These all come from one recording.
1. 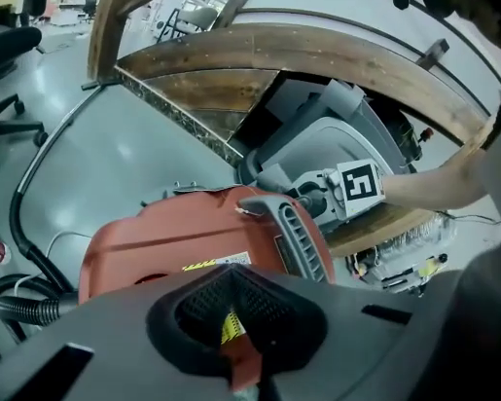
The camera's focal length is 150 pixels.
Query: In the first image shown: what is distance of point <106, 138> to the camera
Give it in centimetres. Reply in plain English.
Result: Roughly 42.0 centimetres from the viewpoint.
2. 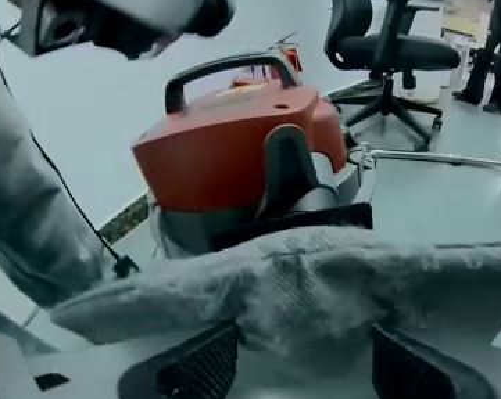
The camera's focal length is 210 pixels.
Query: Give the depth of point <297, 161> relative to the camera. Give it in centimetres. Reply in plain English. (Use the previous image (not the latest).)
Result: I'd say 56.3 centimetres.
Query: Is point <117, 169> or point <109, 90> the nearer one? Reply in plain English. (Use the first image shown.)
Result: Pretty sure it's point <117, 169>.
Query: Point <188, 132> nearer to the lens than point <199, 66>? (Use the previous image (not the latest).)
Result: no
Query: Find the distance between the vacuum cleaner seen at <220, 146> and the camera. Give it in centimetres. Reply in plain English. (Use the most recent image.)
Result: 14.3 centimetres.
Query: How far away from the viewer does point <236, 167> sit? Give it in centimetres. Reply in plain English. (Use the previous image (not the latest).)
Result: Point <236, 167> sits about 80.1 centimetres away.
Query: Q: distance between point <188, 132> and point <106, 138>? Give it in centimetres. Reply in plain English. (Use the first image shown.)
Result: Roughly 42.4 centimetres.
